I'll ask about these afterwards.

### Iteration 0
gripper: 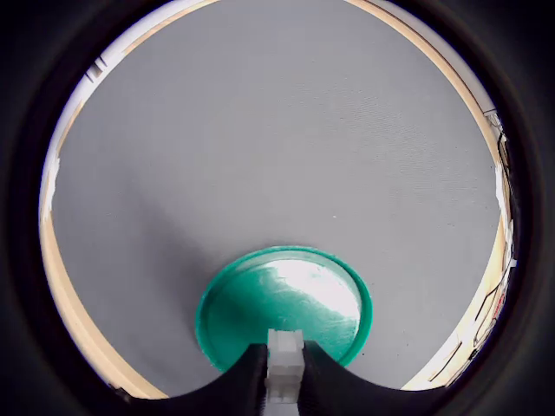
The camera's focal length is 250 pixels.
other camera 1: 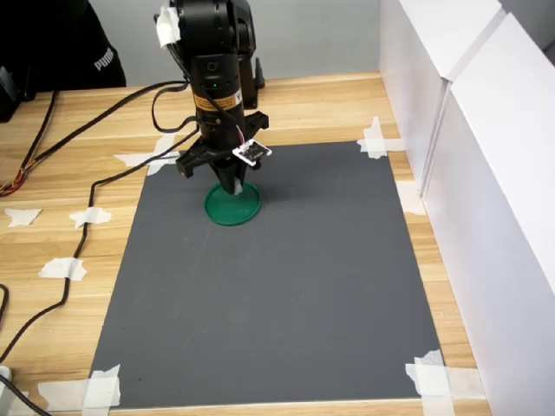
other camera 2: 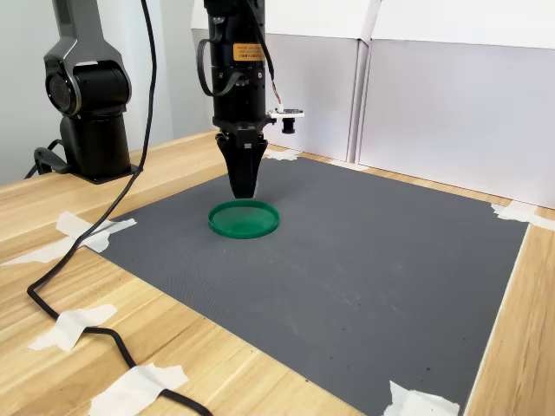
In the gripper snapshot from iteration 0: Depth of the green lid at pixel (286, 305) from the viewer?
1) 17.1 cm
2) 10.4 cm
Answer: 2

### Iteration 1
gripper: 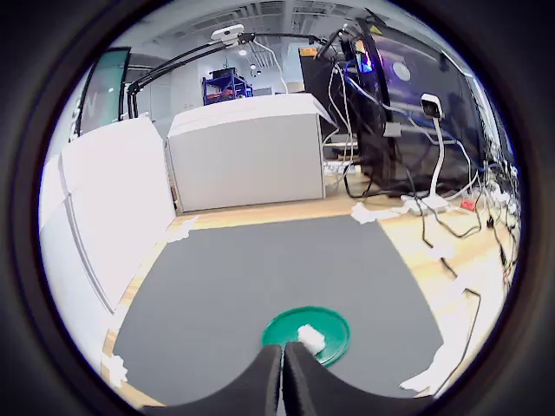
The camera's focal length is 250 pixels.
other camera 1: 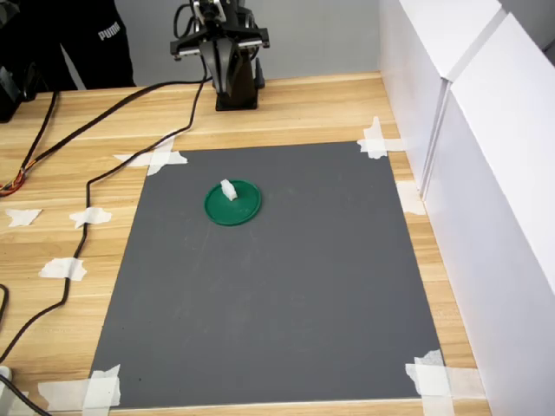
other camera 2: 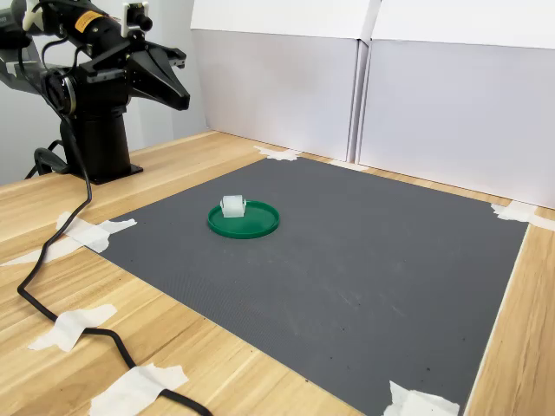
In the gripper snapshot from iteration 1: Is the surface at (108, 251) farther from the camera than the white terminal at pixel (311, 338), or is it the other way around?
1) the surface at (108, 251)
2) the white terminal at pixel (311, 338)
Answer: 1
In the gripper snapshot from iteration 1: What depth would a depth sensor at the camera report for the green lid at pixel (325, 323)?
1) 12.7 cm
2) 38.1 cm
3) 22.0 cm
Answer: 3
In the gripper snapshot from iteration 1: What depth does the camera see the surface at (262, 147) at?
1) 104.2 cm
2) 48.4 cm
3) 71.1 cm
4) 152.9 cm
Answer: 2
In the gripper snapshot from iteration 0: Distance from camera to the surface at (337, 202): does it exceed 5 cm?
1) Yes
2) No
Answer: 1
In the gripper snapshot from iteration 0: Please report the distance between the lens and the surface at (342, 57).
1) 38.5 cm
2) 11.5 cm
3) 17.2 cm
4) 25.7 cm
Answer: 2
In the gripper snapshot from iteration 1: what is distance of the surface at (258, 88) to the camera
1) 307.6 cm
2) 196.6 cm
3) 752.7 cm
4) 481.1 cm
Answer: 4
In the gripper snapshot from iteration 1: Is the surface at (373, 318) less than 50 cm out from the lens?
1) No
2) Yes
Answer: 2
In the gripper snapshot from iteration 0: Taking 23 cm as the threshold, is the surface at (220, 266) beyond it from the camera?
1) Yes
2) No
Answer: 2
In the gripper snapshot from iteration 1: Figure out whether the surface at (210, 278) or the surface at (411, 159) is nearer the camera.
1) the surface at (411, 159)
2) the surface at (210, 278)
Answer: 2
